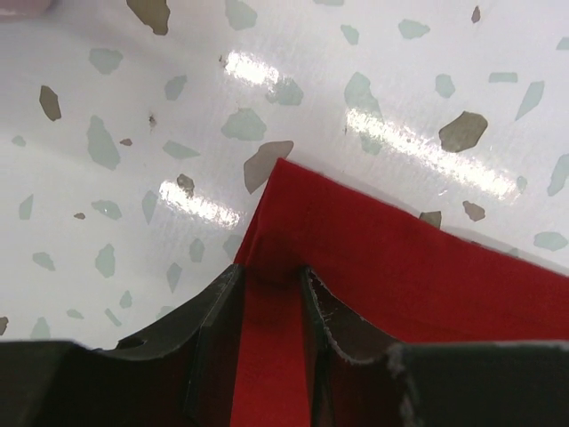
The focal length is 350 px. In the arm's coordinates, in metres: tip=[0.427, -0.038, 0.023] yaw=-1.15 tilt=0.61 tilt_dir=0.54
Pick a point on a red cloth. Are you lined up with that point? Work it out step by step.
Red cloth: at (425, 285)
Going straight down, the gripper lands at: (273, 265)
Offset right in the picture ~ 0.068 m
Offset up in the picture ~ -0.006 m
Picture right, in the arm's axes = (cos(yaw), sin(yaw)) = (cos(-1.15), sin(-1.15)) = (0.408, -0.913)
Picture up, in the arm's axes = (-sin(yaw), cos(yaw)) = (0.913, 0.408)
Move = offset right * picture right + offset up * picture up = 0.068 * (0.408, -0.913) + (-0.006) * (0.913, 0.408) = (0.022, -0.065) m
New position = tip + move = (0.427, -0.038) + (0.022, -0.065) = (0.449, -0.103) m
Distance to move = sqrt(0.022**2 + (-0.065)**2) = 0.069 m
Lined up (within 0.02 m)? 0.069 >= 0.02, so no
